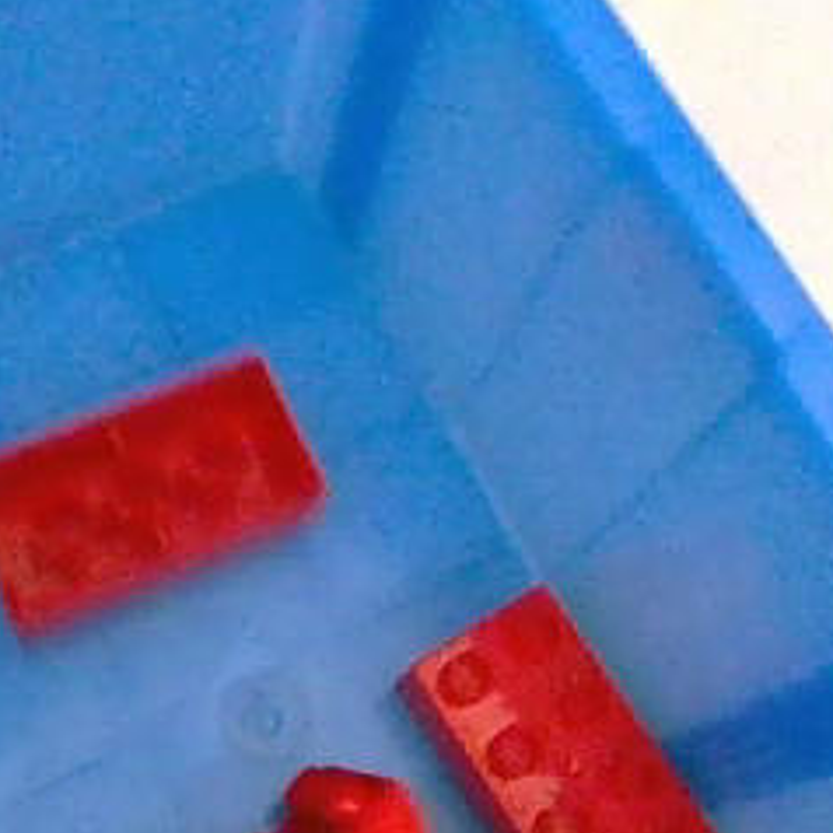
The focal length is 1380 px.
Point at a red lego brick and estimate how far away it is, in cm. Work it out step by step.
Position in the image: (519, 705)
Edge pixels: (497, 824), (637, 726)
Span in pixels = √((637 − 497)² + (824 − 726)²) = 171 px
Actual span ≈ 3.2 cm
Distance = focal length × actual span ÷ span in pixels = 1380 × 3.2 ÷ 171 = 25.8 cm
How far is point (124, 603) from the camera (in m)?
0.27
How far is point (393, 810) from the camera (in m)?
0.23
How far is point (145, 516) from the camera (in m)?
0.26
